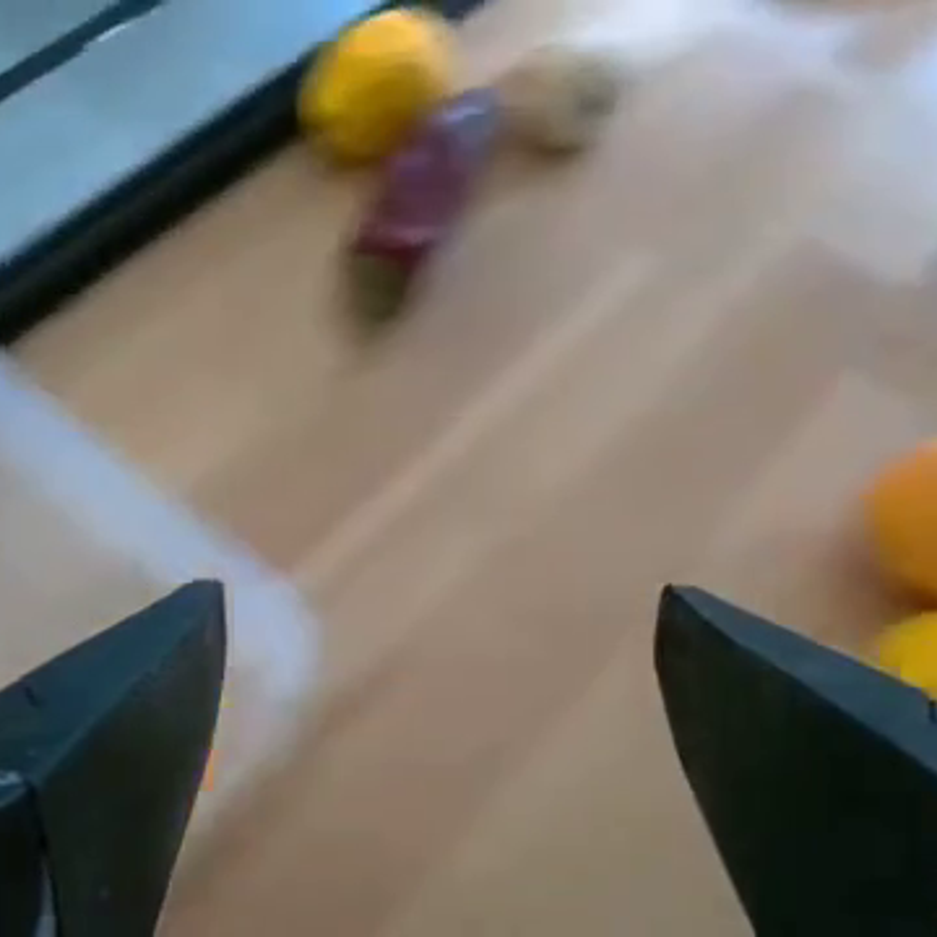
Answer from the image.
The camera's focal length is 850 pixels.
Q: Say whether the whitish garlic bulb at (560, 87) is less than 20 inches from the pincer tips.
A: Yep.
Q: Based on the hand-eye camera, up or down to aim at the yellow lemon at (381, 76)? Tell me briefly.
A: I'd say up.
Q: Project the fingertip-to-yellow lemon at (381, 76) vector onto the approach axis: how long is it in inches? Tell me briefly.
A: The yellow lemon at (381, 76): 10.9 inches.
